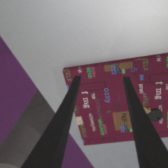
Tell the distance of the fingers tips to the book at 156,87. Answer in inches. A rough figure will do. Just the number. 5
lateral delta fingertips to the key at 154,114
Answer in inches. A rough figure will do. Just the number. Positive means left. -3
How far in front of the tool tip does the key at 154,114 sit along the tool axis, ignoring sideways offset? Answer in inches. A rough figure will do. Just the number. 4
